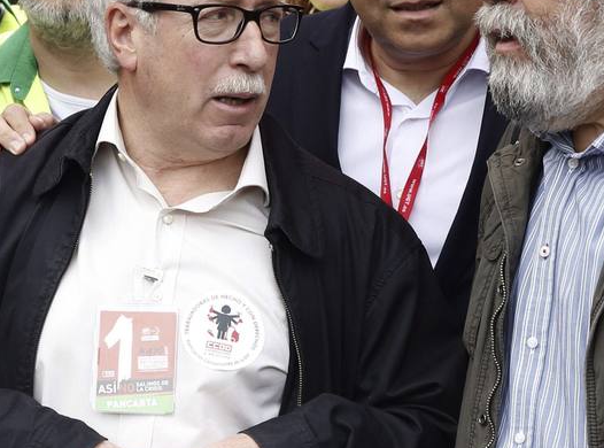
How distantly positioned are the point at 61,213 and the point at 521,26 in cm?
96

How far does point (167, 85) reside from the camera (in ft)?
11.9

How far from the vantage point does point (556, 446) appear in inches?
135

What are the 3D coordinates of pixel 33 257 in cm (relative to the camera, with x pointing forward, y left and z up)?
(353, 51, -6)

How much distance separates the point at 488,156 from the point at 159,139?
2.53 ft

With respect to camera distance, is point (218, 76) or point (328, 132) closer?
point (218, 76)

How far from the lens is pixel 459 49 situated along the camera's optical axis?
4328 millimetres

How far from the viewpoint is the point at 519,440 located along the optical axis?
136 inches

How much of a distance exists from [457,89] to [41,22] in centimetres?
120

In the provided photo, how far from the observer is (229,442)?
3.29 metres

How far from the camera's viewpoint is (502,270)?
355 centimetres

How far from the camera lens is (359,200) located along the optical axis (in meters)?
3.71

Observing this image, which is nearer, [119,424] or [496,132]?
[119,424]

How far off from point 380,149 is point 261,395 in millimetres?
966

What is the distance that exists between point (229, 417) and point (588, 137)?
88 cm

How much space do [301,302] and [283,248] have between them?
115 millimetres

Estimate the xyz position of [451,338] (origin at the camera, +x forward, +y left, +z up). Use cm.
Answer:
(367, -30, -23)

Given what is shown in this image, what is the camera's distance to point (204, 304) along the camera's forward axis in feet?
11.5

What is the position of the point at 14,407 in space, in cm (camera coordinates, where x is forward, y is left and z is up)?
(329, 51, -33)

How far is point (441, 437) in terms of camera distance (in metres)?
3.58

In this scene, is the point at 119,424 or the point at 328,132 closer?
the point at 119,424
